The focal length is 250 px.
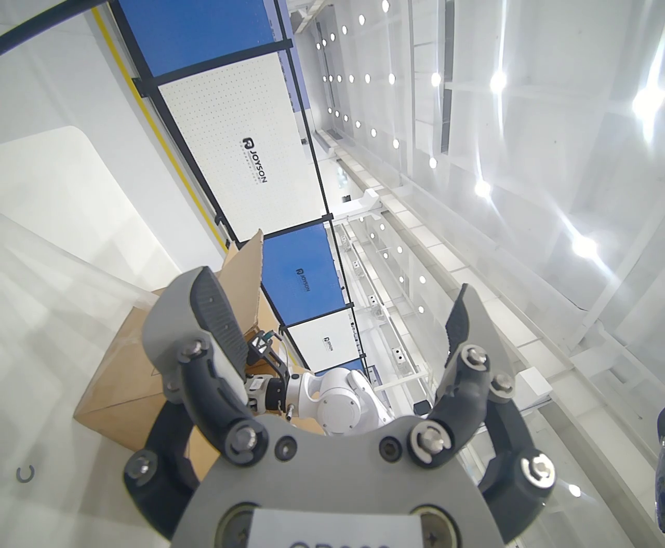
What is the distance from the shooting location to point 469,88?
14.386 ft

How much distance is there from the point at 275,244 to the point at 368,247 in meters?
5.515

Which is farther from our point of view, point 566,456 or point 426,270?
point 426,270

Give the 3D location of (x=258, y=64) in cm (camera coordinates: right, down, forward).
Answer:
(-61.7, -160.4, 181.8)

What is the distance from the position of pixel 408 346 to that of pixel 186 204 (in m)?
6.425

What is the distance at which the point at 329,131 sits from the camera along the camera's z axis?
893.2cm

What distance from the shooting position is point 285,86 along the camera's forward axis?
1.941 m

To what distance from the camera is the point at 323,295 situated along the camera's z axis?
11.259 ft

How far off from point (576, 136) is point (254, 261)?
15.796ft

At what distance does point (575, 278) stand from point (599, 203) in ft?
4.331

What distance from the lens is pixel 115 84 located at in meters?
1.430

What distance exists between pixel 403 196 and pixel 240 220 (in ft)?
18.957

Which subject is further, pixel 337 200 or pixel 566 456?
pixel 337 200

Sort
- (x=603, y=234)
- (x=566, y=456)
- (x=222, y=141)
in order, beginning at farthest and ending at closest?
(x=566, y=456)
(x=603, y=234)
(x=222, y=141)

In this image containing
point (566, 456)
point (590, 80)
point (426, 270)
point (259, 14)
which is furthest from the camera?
point (426, 270)

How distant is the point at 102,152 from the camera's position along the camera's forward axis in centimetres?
122.2

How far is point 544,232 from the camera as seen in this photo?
13.735 feet

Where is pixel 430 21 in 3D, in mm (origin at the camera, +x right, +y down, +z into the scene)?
(1746, -4875, 4417)

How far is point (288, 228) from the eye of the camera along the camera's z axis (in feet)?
8.865

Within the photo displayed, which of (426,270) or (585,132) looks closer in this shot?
(585,132)

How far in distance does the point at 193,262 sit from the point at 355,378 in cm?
184.7

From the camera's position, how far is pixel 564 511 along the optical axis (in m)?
4.019

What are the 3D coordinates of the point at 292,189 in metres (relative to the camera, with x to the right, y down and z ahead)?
(-0.465, -0.843, 2.457)
